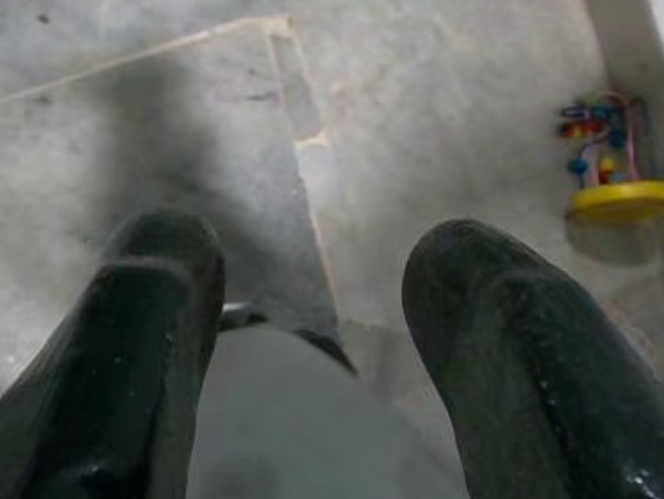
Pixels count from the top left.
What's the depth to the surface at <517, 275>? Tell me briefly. The surface at <517, 275> appears at a camera distance of 0.079m.
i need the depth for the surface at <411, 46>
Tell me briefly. Along the camera's viewing axis, the surface at <411, 46> is 0.685m out.
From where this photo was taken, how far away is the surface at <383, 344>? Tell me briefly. In this image, the depth of the surface at <383, 344> is roughly 0.680m.
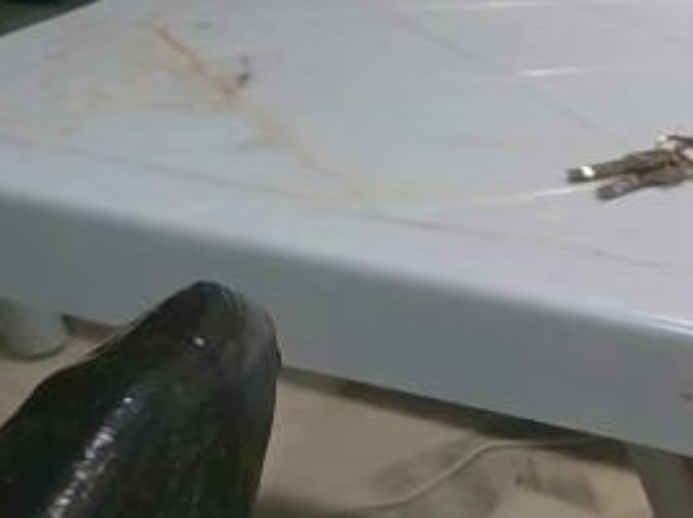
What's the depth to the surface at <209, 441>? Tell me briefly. The surface at <209, 441> appears at a camera distance of 0.085m.
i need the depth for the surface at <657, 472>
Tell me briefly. Along the camera's viewing axis, the surface at <657, 472> is 0.530m out.
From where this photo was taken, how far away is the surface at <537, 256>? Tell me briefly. In this image, the depth of the surface at <537, 256> is roughly 0.311m.
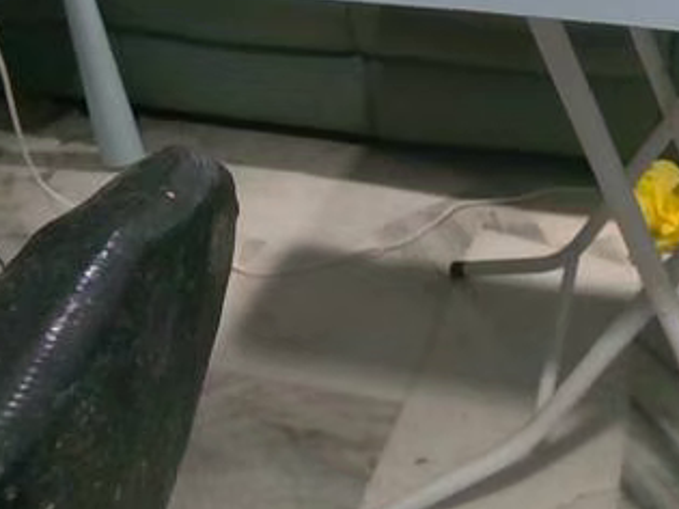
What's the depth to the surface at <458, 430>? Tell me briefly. The surface at <458, 430> appears at a camera distance of 1.127m.
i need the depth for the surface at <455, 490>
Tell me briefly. Along the camera's viewing axis, the surface at <455, 490> is 0.995m out.
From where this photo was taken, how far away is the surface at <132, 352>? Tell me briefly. In this image, the depth of the surface at <132, 352> is roughly 0.075m.
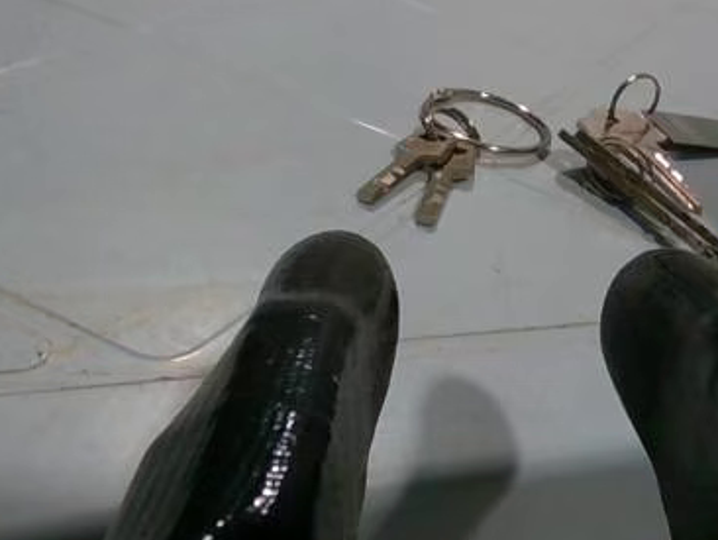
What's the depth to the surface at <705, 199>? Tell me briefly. The surface at <705, 199> appears at a camera distance of 0.232m.
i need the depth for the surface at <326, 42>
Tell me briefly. Along the camera's viewing axis, the surface at <326, 42> is 0.280m out.
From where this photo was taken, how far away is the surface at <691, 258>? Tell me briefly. In this image, the depth of the surface at <691, 258> is roughly 0.092m.
